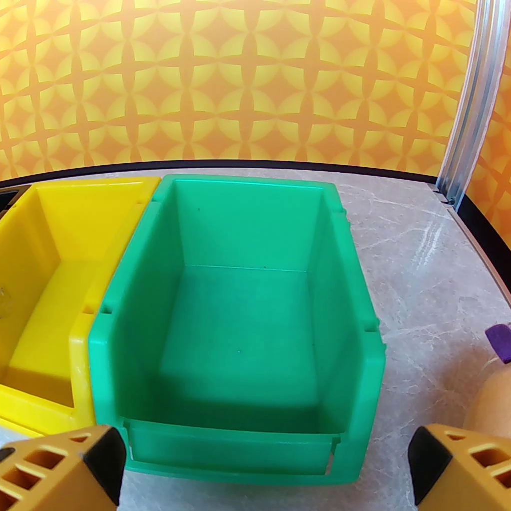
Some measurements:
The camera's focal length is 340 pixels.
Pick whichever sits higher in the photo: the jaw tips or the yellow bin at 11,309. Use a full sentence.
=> The yellow bin at 11,309 is higher in the photo.
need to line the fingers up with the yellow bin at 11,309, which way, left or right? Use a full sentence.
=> To bring the tool in line with the yellow bin at 11,309, nudge it left.
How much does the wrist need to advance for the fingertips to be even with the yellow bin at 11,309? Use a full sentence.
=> For the fingertips to be even with the yellow bin at 11,309, the arm must advance 10 cm.
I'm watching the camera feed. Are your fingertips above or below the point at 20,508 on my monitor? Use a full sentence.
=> The fingertips appear above the point at 20,508 in the frame.
